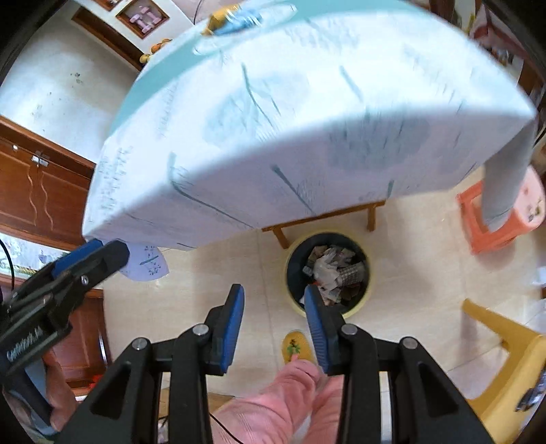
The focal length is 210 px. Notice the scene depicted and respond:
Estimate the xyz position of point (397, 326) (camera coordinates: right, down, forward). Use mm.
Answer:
(439, 329, 596)

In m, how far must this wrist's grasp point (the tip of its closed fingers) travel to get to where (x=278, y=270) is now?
0.689

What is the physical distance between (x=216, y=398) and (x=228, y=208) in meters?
0.964

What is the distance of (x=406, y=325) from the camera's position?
0.582m

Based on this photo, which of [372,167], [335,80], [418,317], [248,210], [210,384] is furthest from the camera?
[210,384]

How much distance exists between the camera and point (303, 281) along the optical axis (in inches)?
24.96

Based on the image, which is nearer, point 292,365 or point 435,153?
point 435,153

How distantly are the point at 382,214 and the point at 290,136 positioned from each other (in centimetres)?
69.1

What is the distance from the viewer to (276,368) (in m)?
0.719

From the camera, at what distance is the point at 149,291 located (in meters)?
1.060

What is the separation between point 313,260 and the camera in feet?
2.116

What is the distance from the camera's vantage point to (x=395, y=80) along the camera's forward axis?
0.350ft

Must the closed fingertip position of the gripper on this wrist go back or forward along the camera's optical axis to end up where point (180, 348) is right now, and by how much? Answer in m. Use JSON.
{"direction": "back", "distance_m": 0.065}

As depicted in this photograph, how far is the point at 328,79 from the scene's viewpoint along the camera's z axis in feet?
0.418

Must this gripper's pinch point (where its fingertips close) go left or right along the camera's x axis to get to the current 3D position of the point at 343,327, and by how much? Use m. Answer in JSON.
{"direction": "right", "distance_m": 0.028}

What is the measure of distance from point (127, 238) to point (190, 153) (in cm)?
19.5

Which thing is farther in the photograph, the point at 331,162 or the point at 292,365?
the point at 292,365

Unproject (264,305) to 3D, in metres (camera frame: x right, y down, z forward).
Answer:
(-0.038, 0.285, 0.800)

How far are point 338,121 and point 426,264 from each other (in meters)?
0.726

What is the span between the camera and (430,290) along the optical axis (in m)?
0.576

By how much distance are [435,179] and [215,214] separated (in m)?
0.259

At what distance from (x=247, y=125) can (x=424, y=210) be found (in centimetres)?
77.4

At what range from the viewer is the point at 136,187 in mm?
187

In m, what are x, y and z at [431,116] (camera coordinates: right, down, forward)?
(0.113, -0.085, 0.099)

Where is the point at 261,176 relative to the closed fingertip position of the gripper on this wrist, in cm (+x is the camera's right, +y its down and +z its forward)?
(-1.1, -8.4, 3.7)

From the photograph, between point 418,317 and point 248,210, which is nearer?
point 248,210

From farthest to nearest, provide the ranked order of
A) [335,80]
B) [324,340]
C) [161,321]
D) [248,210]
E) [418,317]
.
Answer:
[161,321] > [418,317] > [248,210] > [335,80] > [324,340]
